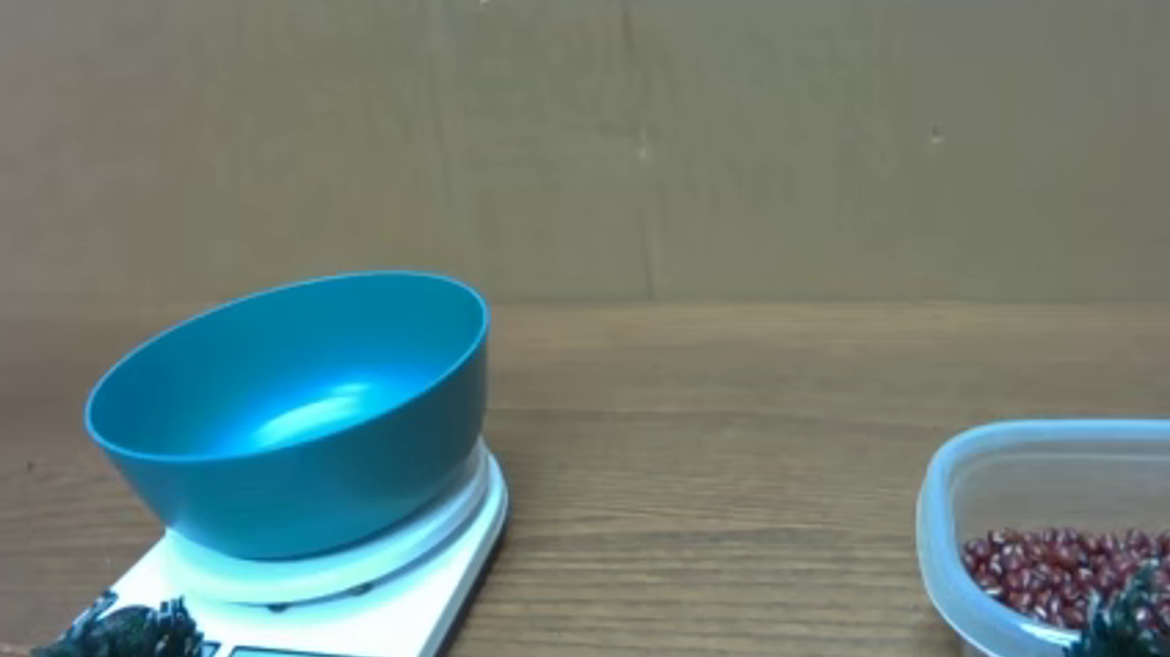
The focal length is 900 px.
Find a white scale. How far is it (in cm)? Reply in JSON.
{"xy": [329, 625], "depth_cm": 34.2}
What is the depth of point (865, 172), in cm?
58.0
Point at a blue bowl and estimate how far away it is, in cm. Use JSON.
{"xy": [288, 415], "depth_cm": 44.9}
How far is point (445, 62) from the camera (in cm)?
62.2
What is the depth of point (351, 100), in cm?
65.2
